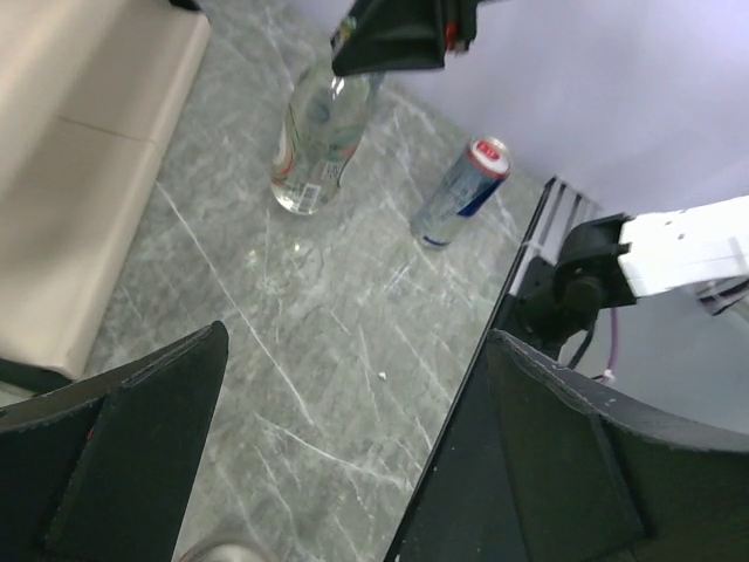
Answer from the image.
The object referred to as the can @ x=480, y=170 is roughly 0.14 metres long.
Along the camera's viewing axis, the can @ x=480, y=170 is 0.44 metres out.
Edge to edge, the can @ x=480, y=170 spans 0.05 metres.
